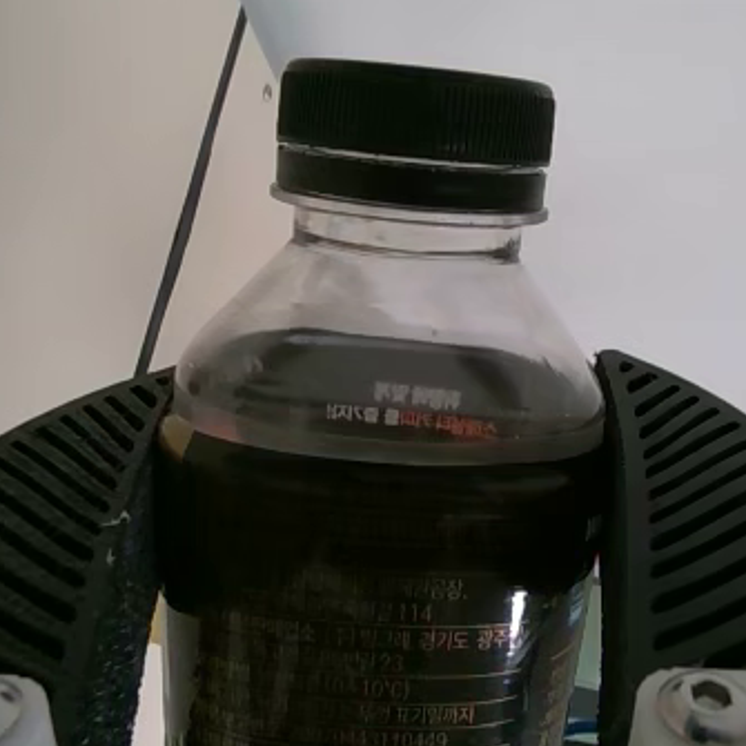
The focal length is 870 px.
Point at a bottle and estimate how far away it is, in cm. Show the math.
Location: (384, 421)
Endpoints: (156, 483), (597, 483)
Size in pixels = 597 - 156 = 441 px
Real size ≈ 5.3 cm
Depth = focal length * real size / size in pixels = 870 * 5.3 / 441 = 10.5 cm
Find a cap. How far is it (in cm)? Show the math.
Location: (435, 139)
Endpoints: (279, 124), (549, 152)
Size in pixels = sqrt((549 - 279)^2 + (152 - 124)^2) = 271 px
Real size ≈ 3.4 cm
Depth = focal length * real size / size in pixels = 870 * 3.4 / 271 = 10.9 cm
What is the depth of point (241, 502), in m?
0.097
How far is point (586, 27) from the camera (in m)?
0.651
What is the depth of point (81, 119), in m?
0.474
